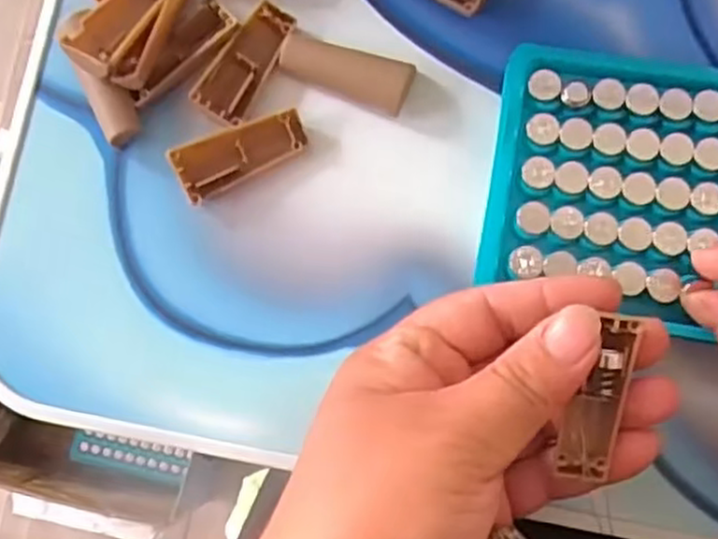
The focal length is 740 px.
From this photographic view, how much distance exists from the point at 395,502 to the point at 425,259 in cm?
10.7

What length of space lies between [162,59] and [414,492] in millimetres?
187

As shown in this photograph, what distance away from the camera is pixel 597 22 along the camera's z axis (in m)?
0.281

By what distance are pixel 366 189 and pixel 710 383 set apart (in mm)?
138

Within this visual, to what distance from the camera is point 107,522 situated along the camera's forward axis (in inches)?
26.14

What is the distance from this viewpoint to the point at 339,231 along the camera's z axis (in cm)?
27.5

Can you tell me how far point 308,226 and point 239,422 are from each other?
76mm

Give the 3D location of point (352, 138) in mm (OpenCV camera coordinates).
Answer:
(-2, -50, 281)

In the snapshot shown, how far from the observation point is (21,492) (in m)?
0.663

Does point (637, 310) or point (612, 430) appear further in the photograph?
point (637, 310)

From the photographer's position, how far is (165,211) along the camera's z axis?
283mm

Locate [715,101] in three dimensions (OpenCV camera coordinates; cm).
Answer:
(12.3, -5.8, 25.1)

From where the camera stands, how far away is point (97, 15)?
277 mm

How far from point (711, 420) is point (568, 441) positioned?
6.3 cm

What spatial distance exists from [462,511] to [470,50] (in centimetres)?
17.5

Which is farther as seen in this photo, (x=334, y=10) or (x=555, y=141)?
(x=334, y=10)

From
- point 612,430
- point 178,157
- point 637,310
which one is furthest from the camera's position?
point 178,157

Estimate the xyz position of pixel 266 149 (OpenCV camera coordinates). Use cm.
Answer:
(-3.4, -4.5, 27.7)

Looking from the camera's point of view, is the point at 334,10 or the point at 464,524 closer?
the point at 464,524

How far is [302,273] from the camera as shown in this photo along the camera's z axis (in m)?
0.274

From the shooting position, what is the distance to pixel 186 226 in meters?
0.281

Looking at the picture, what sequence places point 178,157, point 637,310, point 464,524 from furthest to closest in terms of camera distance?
point 178,157, point 637,310, point 464,524

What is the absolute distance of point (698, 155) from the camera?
248 mm
